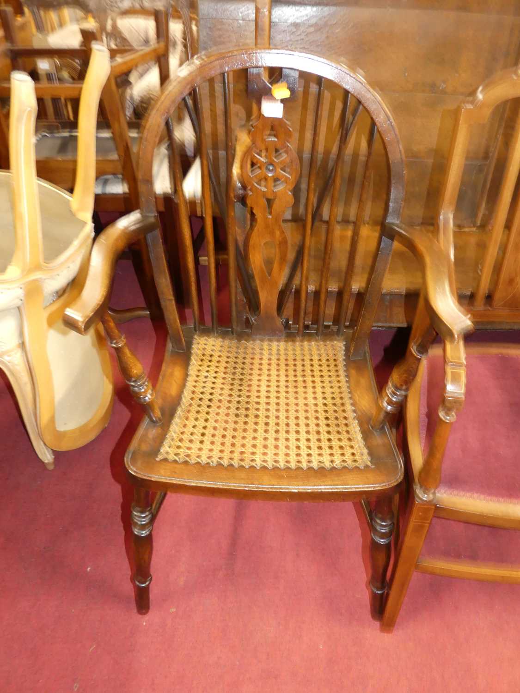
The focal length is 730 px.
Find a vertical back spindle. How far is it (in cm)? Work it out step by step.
Location: (230, 199)
Endpoints: (226, 72), (234, 332)
Span in the image = √((234 - 226)² + (332 - 72)²) = 260 px
True span ≈ 52.1 cm
Depth = focal length × true span / span in the image = 730 × 52.1 / 260 = 146.3 cm
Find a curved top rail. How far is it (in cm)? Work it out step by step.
Location: (267, 59)
Endpoints: (155, 103), (390, 113)
Span in the image = √((390 - 155)² + (113 - 103)²) = 235 px
True span ≈ 41.9 cm
Depth = focal length × true span / span in the image = 730 × 41.9 / 235 = 130.2 cm
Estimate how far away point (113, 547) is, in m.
1.670
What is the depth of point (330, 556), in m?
1.663
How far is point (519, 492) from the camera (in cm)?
126.0
